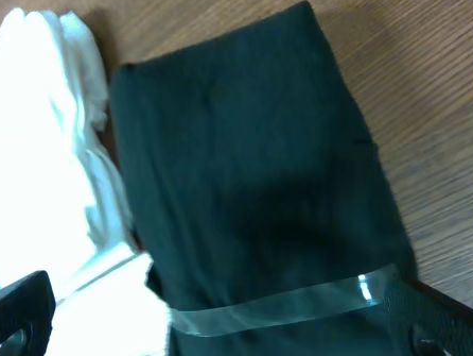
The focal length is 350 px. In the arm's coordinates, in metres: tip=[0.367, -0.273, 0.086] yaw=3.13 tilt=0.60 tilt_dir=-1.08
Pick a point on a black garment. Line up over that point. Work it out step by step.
Black garment: pixel (266, 217)
Where the gripper would land: (258, 263)
Error right in the image ≈ 0.004 m
Error up in the image ≈ 0.018 m
Image right, in the arm's axes = (cos(yaw), sin(yaw)) = (cos(3.13), sin(3.13)) = (-1.000, 0.012)
Image up, in the arm's axes = (-sin(yaw), cos(yaw)) = (-0.012, -1.000)
Move = error right × image right + error up × image up = 0.004 × (-1.000, 0.012) + 0.018 × (-0.012, -1.000) = (-0.004, -0.018) m
New position = tip + move = (0.367, -0.273) + (-0.004, -0.018) = (0.363, -0.291) m
Distance to move = √((-0.004)² + (-0.018)²) = 0.018 m
Lined up before the move (within 0.02 m)? 0.018 < 0.02, so yes
